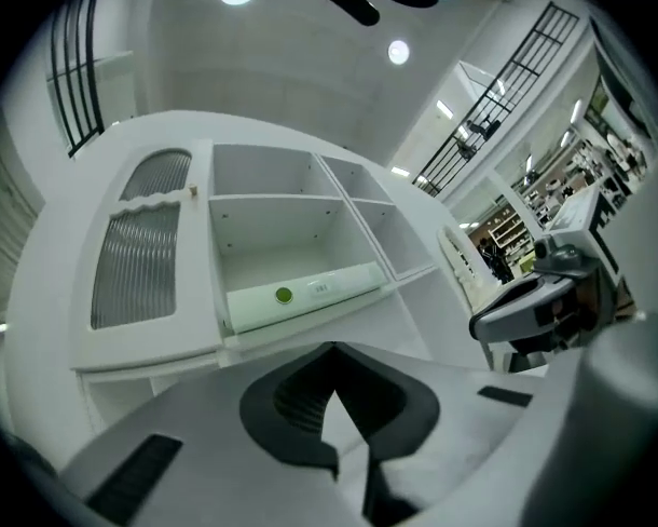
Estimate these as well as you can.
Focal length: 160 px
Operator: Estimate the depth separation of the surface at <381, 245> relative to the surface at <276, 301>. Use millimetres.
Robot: 516 mm.
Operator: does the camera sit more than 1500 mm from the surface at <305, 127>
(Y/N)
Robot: Y.
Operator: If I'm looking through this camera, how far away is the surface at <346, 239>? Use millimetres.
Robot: 533 mm.
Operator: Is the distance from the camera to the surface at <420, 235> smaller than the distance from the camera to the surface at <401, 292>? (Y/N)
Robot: Y.
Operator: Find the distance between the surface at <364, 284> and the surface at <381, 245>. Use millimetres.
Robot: 483 mm.
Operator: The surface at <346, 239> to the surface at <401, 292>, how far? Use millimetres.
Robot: 409 mm.
